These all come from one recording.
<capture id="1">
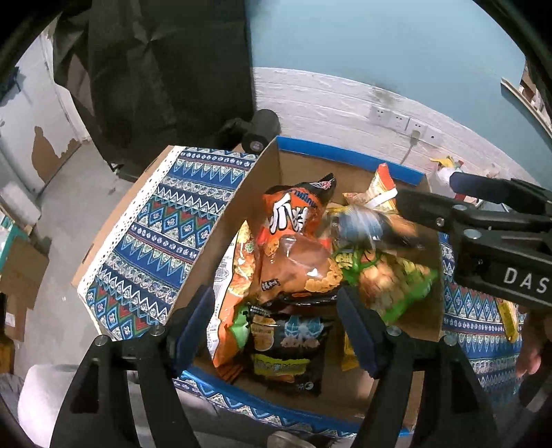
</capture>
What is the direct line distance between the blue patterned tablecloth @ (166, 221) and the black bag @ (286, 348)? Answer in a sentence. The distance separating the blue patterned tablecloth @ (166, 221) and the black bag @ (286, 348) is roughly 29.5cm.
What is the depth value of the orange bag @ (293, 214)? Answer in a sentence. Along the camera's viewing axis, the orange bag @ (293, 214) is 21.3cm out.
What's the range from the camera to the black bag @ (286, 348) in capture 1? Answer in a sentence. Judging by eye, the black bag @ (286, 348) in capture 1 is 18.8cm from the camera.
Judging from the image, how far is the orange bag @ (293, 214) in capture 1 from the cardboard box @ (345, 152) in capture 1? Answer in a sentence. distance from the orange bag @ (293, 214) in capture 1 to the cardboard box @ (345, 152) in capture 1 is roughly 12.9cm
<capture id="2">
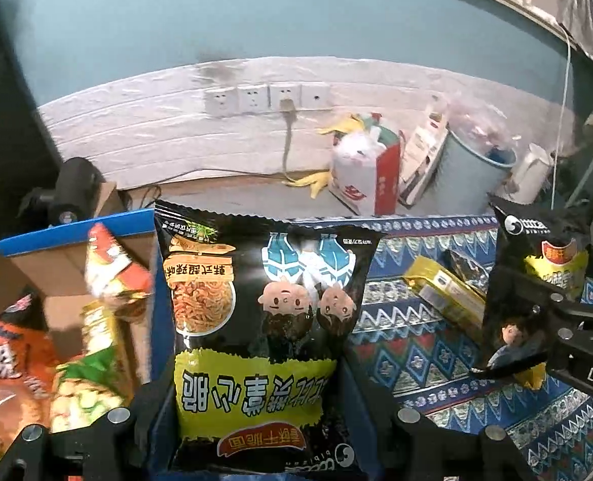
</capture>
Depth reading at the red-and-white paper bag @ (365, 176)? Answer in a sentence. From the viewpoint of this photo, the red-and-white paper bag @ (365, 176) is 74.7cm away.
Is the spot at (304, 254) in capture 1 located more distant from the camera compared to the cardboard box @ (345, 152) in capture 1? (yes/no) no
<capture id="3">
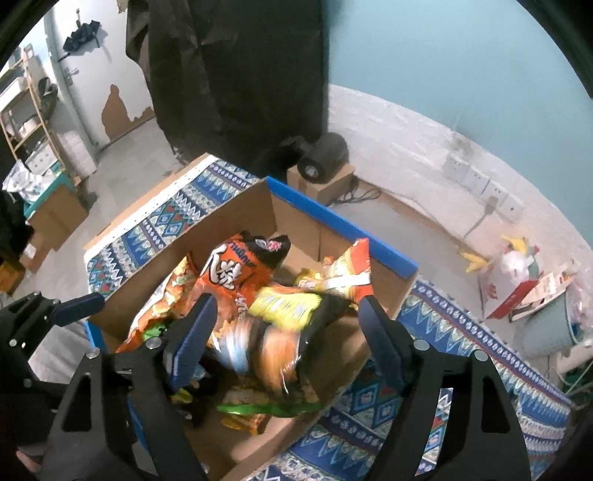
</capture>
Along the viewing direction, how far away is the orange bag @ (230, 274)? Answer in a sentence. Looking through the camera, the orange bag @ (230, 274) is about 22.7cm away.
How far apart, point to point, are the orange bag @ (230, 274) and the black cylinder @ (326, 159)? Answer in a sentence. Measured point to point, the orange bag @ (230, 274) and the black cylinder @ (326, 159) are 68.3cm apart.
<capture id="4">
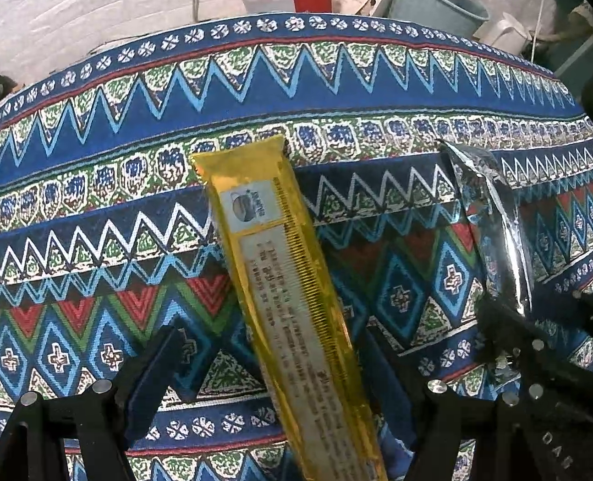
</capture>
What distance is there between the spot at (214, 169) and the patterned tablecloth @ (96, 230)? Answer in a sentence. The distance separating the spot at (214, 169) and the patterned tablecloth @ (96, 230) is roughly 7.0cm.
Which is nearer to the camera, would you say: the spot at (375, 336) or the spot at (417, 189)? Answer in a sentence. The nearer to the camera, of the spot at (375, 336) and the spot at (417, 189), is the spot at (375, 336).
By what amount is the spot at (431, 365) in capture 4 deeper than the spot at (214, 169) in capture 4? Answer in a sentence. With the spot at (214, 169) in capture 4 set to zero depth, the spot at (431, 365) in capture 4 sits at 2.7cm.
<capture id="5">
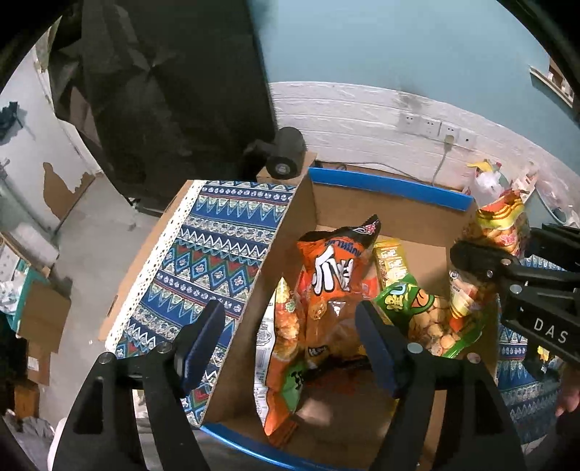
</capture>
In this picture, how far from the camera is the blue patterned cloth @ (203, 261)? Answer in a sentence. The blue patterned cloth @ (203, 261) appears at a camera distance of 35.5cm.
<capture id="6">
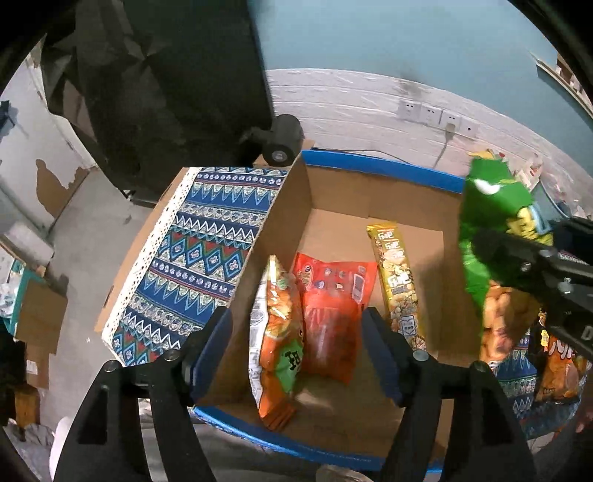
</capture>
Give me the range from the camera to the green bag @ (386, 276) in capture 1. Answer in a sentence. From where the picture was taken, the green bag @ (386, 276) in capture 1 is about 16.8cm away.
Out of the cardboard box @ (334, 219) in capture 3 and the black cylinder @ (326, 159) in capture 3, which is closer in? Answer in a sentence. Looking at the cardboard box @ (334, 219) in capture 3 and the black cylinder @ (326, 159) in capture 3, the camera sits closer to the cardboard box.
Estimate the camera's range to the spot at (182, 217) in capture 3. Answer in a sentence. The camera is separated from the spot at (182, 217) in capture 3 by 42.6cm.
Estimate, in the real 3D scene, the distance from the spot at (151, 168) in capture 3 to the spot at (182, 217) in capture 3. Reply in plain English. Straight-line distance, the spot at (151, 168) in capture 3 to the spot at (182, 217) in capture 3: 113.3cm.
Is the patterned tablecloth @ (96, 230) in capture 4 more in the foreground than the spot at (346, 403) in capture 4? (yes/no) no
